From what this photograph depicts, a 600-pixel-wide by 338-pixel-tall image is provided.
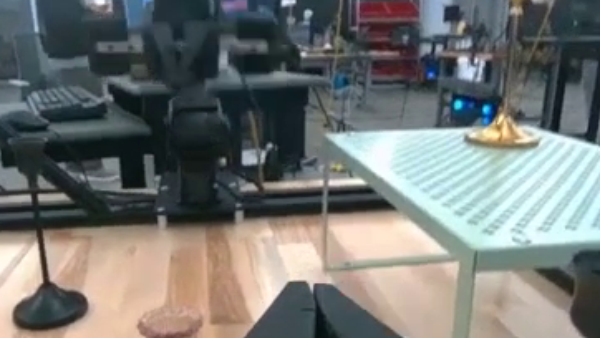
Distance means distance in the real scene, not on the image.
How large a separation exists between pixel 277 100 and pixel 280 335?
1.206 m

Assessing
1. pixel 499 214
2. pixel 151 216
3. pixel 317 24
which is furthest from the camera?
pixel 317 24

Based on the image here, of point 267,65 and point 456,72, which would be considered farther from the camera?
point 456,72

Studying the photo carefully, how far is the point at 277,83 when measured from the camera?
123.5 centimetres

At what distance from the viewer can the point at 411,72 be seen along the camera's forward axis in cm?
447.4

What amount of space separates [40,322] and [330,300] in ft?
1.508

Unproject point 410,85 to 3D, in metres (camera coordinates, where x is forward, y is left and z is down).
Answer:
(4.459, -0.873, -0.660)

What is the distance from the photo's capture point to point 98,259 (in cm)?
62.2

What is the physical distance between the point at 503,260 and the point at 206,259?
419 mm

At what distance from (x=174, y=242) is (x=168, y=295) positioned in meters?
0.143

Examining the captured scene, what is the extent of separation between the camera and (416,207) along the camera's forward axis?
13.15 inches

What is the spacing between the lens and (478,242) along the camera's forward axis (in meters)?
0.275

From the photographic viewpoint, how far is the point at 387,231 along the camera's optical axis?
2.366ft

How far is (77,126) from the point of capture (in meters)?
1.113

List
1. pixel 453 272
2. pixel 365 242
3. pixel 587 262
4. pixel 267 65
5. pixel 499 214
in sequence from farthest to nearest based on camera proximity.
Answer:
1. pixel 365 242
2. pixel 453 272
3. pixel 267 65
4. pixel 499 214
5. pixel 587 262

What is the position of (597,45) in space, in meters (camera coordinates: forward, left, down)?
(4.079, -2.120, -0.872)

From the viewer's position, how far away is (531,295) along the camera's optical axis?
550mm

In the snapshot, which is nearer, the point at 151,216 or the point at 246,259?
the point at 246,259

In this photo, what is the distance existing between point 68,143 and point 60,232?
0.402 metres

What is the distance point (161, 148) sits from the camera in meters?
1.169

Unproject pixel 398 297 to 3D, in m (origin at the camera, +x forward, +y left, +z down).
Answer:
(0.543, -0.099, 0.130)

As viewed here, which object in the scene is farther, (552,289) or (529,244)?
(552,289)

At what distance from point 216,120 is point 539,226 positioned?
48.0cm
